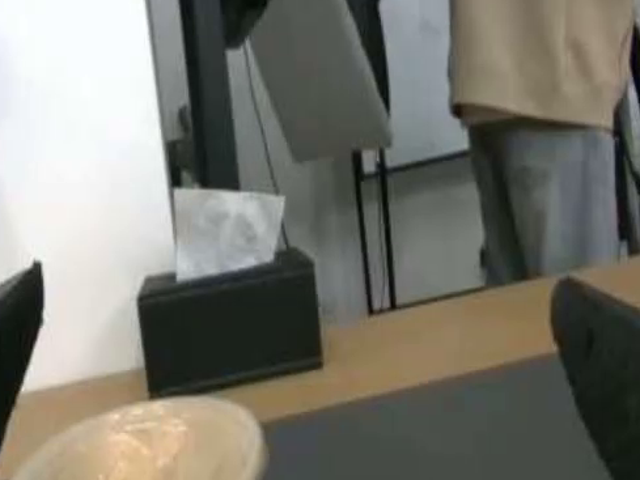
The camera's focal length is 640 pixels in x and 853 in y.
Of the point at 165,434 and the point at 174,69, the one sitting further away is the point at 174,69.
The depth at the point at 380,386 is 64.9 cm.
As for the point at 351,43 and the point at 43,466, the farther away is the point at 351,43.
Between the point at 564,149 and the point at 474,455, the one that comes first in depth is the point at 474,455.
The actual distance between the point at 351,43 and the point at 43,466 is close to 157.0 cm.
